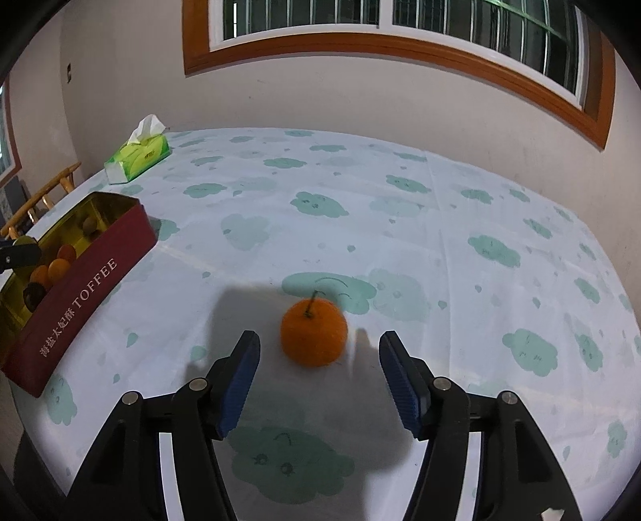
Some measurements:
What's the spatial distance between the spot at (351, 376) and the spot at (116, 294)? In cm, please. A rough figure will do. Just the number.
22
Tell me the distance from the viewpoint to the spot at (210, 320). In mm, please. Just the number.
162
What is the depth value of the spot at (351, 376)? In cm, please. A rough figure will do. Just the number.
14
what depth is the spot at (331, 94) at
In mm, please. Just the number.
596
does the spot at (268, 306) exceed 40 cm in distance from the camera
no
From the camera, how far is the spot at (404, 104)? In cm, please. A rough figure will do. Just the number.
54
